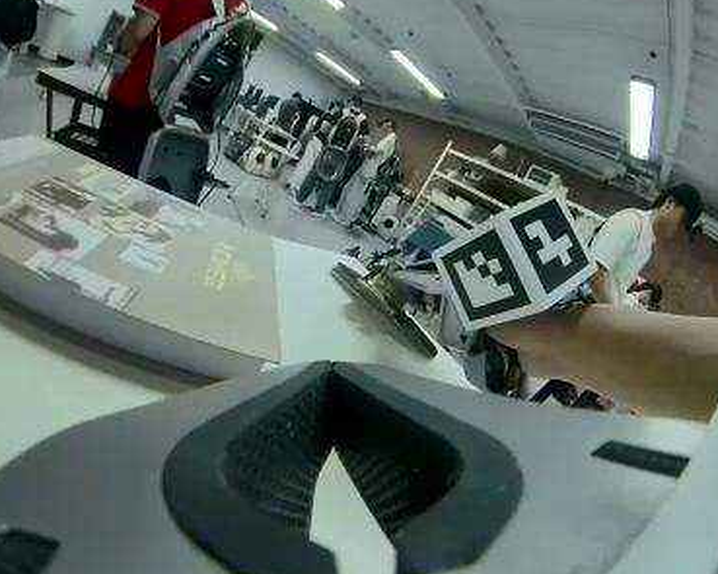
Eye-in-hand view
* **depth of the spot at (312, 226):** 329 cm.
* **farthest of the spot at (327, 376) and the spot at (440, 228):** The spot at (440, 228).
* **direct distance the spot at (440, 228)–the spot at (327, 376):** 263 cm.
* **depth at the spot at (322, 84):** 415 cm.
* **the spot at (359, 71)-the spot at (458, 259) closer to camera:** The spot at (458, 259).
